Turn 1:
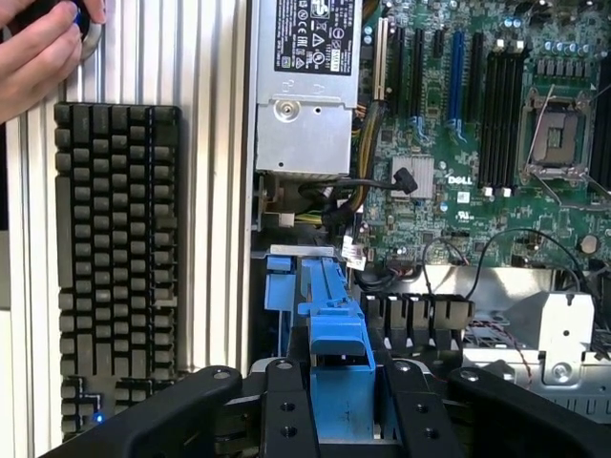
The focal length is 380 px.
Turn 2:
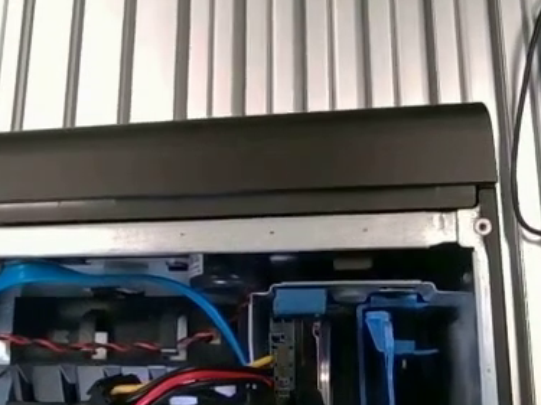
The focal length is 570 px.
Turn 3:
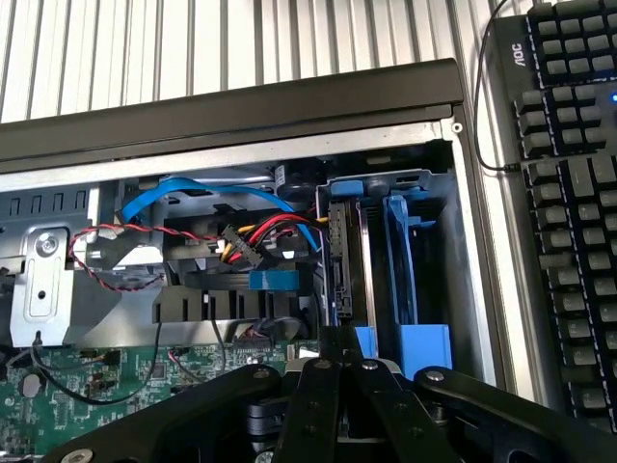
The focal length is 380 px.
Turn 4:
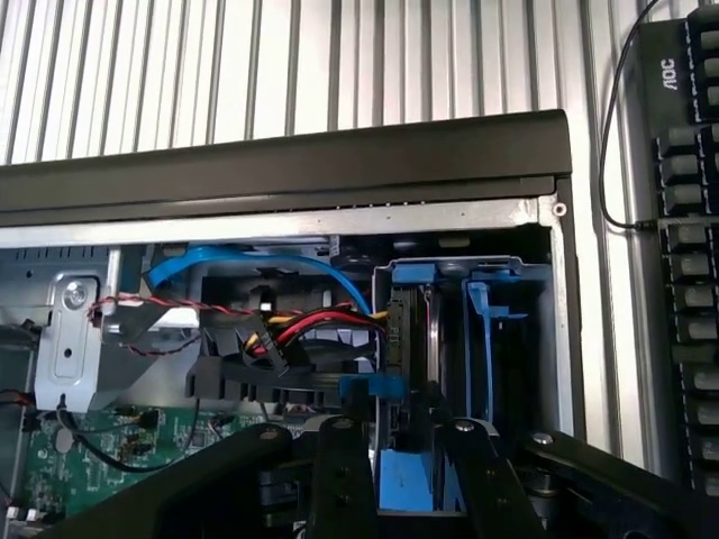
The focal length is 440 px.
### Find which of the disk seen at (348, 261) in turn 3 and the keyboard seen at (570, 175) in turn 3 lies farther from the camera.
keyboard

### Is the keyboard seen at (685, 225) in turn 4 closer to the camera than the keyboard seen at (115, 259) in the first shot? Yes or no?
Yes

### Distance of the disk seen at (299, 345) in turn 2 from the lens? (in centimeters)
18.3

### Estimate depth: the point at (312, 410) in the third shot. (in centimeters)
8.4

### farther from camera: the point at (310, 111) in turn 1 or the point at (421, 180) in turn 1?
point at (421, 180) in turn 1

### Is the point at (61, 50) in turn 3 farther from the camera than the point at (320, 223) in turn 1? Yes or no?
Yes

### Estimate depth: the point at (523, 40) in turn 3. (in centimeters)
34.2

